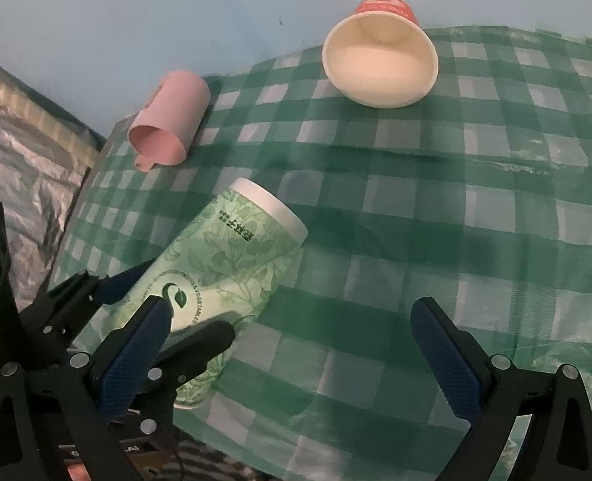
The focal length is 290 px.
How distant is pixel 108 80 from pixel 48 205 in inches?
13.23

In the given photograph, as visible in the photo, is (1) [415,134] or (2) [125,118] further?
(2) [125,118]

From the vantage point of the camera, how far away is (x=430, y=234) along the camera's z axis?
0.548ft

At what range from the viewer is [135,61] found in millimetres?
332

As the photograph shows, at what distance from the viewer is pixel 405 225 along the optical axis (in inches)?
6.93

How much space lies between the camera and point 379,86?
0.704ft

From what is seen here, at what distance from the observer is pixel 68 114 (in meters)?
0.475

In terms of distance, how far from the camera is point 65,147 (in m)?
0.465

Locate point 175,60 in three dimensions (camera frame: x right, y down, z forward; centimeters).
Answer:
(-17.4, -25.4, 33.1)

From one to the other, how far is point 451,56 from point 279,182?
0.204 m

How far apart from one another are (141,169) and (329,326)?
0.309 metres

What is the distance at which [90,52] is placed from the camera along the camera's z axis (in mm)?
305

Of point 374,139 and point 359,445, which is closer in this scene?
point 359,445

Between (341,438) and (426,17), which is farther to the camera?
(426,17)

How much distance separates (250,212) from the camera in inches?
6.03

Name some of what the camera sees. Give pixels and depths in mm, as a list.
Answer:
- green checked cloth (490, 243): 147 mm

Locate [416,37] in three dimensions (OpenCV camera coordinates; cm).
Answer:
(8.9, -14.5, 15.9)

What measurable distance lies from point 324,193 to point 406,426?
0.545ft
